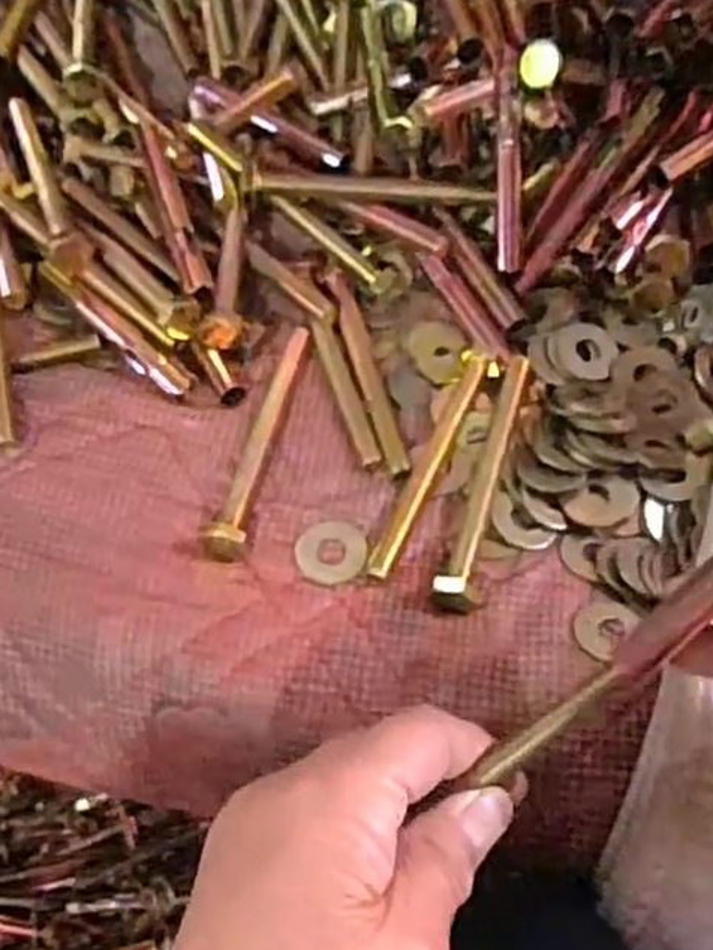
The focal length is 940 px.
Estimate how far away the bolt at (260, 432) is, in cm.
35.0
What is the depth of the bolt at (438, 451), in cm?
34.5
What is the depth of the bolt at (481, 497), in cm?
34.0
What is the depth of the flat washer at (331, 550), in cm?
32.9
